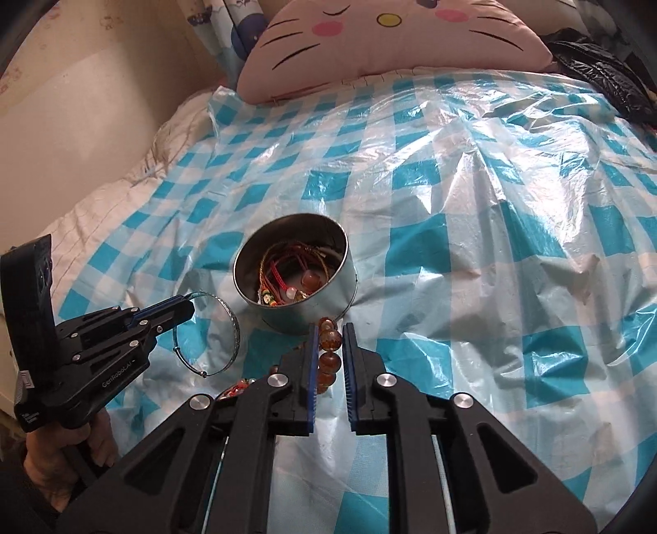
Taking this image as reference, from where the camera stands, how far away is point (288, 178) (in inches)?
13.39

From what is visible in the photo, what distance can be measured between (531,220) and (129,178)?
95.8 cm

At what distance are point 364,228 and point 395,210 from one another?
0.036 m

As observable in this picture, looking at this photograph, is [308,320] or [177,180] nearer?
[308,320]

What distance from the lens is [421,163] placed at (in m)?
0.273

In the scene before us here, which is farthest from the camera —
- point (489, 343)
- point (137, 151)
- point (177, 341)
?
point (137, 151)

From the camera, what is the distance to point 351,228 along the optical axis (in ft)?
0.839

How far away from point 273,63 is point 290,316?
83.6 cm

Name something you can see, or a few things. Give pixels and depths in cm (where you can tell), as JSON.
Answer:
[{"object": "round metal tin", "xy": [294, 272], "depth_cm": 23.5}, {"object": "silver bangle", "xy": [223, 328]}, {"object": "amber bead bracelet", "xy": [328, 349]}]

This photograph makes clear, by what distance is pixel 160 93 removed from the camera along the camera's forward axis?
2.290 ft

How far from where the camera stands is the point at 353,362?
3.53 inches

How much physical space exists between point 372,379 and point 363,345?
10.1 centimetres

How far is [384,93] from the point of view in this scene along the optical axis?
0.521 meters

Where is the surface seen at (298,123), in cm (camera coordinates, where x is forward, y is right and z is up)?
(57.4, -7.2, 37.2)

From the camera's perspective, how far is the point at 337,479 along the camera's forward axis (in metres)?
0.108

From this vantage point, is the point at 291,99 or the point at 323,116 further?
the point at 291,99

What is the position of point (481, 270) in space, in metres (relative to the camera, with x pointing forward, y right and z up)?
(0.167, 0.118, -0.002)

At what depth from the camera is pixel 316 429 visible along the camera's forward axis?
0.136 m
